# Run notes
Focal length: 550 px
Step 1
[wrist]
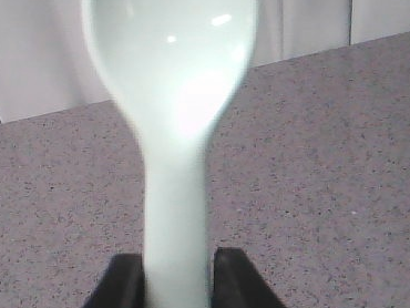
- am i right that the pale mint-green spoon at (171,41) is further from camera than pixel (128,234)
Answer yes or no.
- no
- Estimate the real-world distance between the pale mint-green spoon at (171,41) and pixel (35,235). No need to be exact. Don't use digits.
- four hundred ninety-four millimetres
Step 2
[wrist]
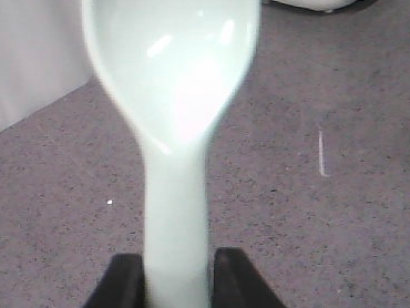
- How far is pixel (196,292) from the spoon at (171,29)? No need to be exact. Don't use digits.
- sixty-seven millimetres
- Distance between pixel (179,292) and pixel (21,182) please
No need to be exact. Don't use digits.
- five hundred eighty-six millimetres
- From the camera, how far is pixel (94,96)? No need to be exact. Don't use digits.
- seven hundred seventy-two millimetres
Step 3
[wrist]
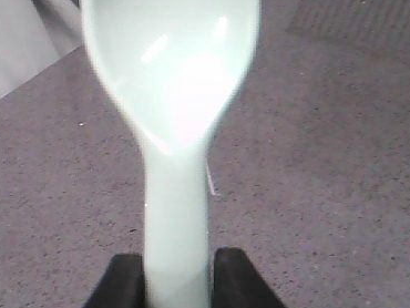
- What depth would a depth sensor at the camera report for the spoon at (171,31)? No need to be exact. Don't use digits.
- one hundred thirty-three millimetres
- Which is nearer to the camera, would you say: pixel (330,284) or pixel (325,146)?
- pixel (330,284)
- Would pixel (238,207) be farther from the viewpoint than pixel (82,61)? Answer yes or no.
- no
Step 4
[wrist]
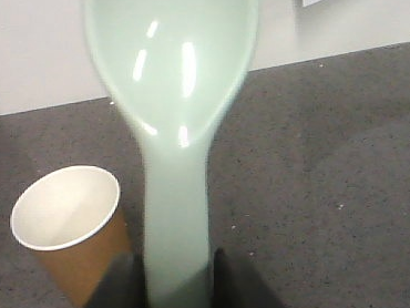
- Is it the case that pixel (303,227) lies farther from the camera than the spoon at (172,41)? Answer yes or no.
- yes
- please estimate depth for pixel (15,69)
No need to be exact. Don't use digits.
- seven hundred forty-seven millimetres
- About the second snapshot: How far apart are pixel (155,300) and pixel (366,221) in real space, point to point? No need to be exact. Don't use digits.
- four hundred sixty-seven millimetres
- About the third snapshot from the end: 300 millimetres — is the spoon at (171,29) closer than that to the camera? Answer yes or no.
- yes
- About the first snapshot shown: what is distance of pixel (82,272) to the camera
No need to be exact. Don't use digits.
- five hundred thirty-two millimetres
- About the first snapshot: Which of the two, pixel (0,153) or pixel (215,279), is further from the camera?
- pixel (0,153)
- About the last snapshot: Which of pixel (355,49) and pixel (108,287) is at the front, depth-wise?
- pixel (108,287)
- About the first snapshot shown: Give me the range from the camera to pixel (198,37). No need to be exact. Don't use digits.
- one hundred thirty-three millimetres
